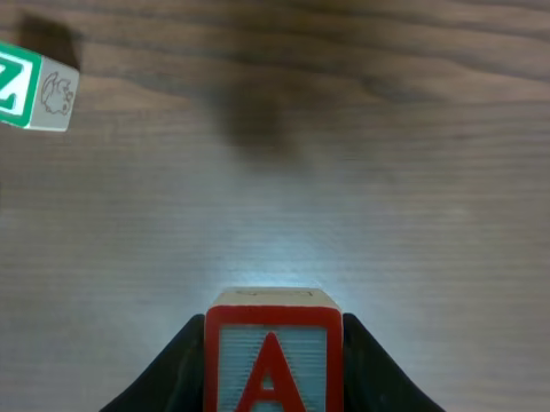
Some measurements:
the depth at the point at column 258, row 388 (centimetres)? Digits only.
7.2
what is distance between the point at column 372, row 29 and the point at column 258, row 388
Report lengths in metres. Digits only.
0.161
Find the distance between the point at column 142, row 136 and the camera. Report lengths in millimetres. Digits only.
177
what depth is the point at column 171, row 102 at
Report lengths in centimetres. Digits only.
17.5
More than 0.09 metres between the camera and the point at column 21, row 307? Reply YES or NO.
YES
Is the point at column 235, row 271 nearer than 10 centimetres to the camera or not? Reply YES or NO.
NO
